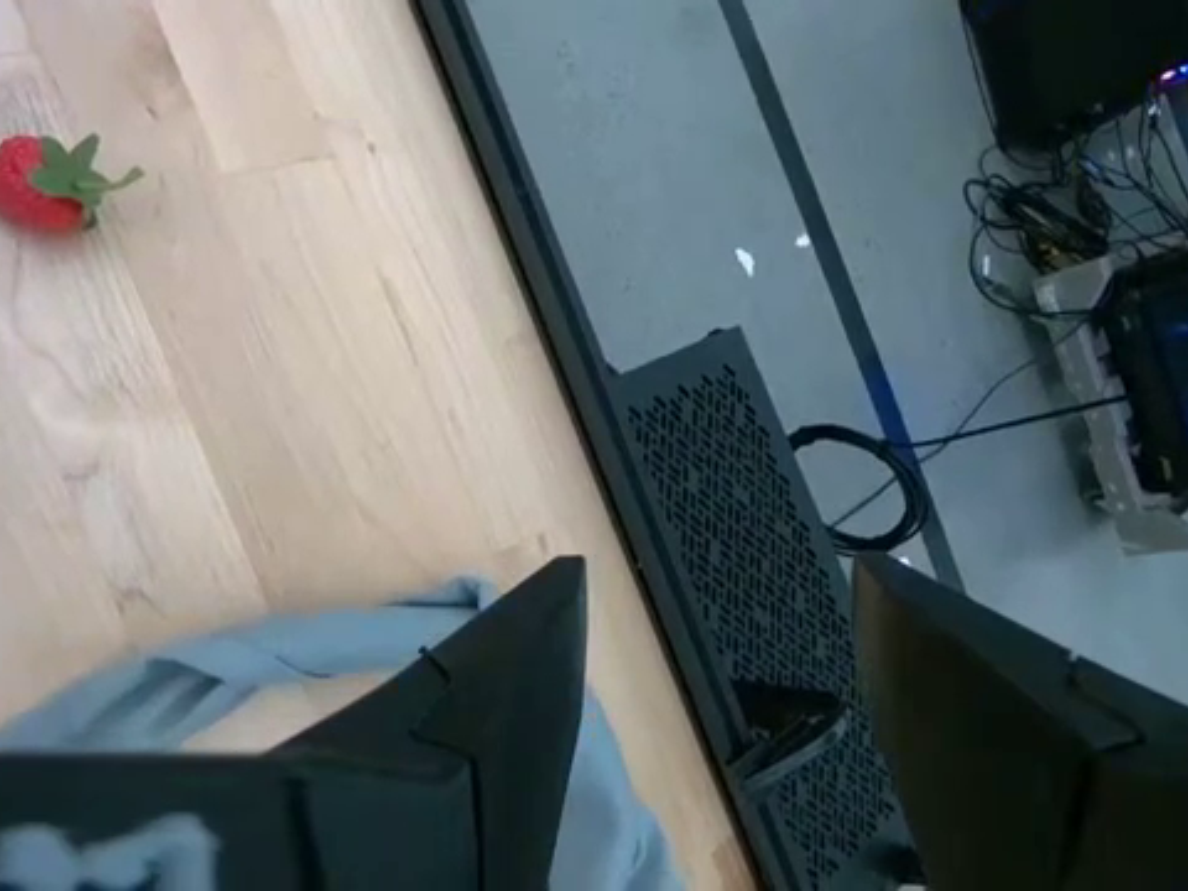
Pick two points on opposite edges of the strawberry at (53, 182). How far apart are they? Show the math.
Real span ≈ 3.2 cm
Opposite edges: (53, 141), (55, 232)
Span in the image = √((55 − 53)² + (232 − 141)²) = 91 px
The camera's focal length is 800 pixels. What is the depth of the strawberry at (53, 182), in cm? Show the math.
Depth = focal length × real span ÷ span in the image = 800 × 3.2 ÷ 91 = 28.1 cm
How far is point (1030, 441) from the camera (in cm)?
202.3
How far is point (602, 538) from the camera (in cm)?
40.3
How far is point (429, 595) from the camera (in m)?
0.340
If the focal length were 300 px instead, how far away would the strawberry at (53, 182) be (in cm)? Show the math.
Depth = focal length × real span ÷ span in the image = 300 × 3.2 ÷ 91 = 10.5 cm
